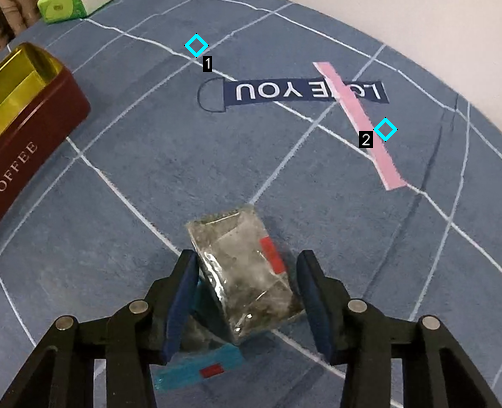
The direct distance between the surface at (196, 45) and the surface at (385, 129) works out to 18.7 cm.
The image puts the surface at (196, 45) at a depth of 21.4 cm.
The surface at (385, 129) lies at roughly 17.6 cm from the camera.
